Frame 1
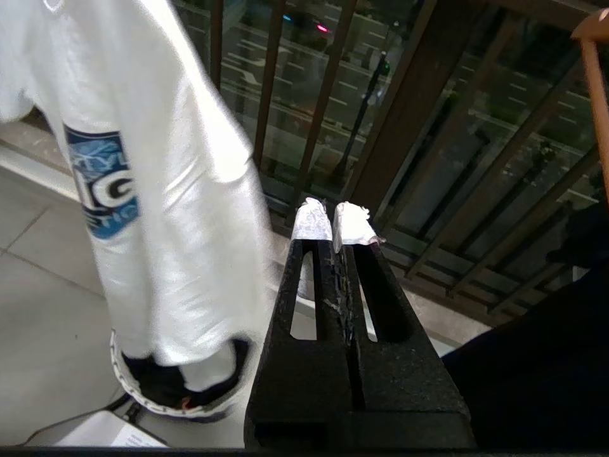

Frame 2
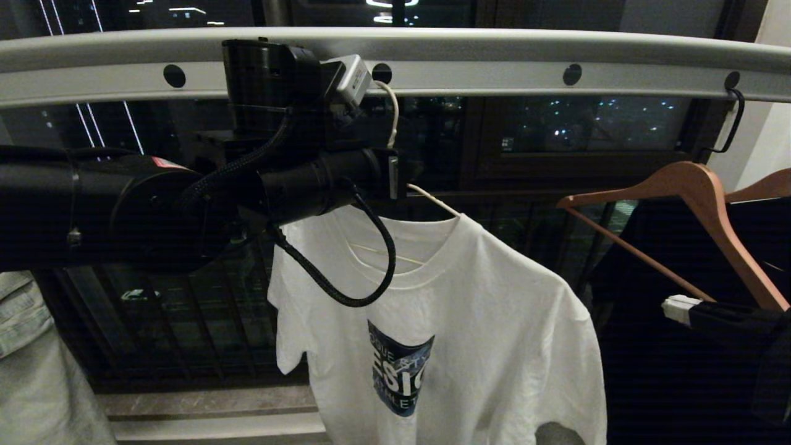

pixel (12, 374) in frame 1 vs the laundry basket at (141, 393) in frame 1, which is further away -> pixel (12, 374) in frame 1
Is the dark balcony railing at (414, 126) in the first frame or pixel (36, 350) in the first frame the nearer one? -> the dark balcony railing at (414, 126) in the first frame
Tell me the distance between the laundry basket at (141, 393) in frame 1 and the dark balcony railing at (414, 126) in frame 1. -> 826 millimeters
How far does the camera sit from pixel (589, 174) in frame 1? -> 784 millimeters
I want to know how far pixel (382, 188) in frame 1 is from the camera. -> 1010 millimeters
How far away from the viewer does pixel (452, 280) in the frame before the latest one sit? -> 1125 millimeters
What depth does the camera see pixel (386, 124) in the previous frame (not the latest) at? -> 866 millimeters
